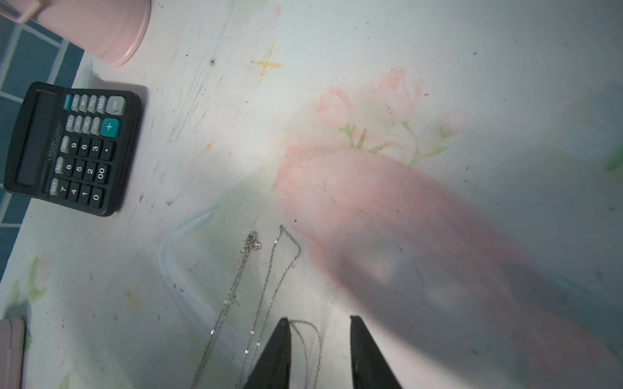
hmm, the black calculator @ 74,148... left of my hand or right?
left

How far does the black calculator @ 74,148 lie from the point of view of this shot?
22.3 centimetres

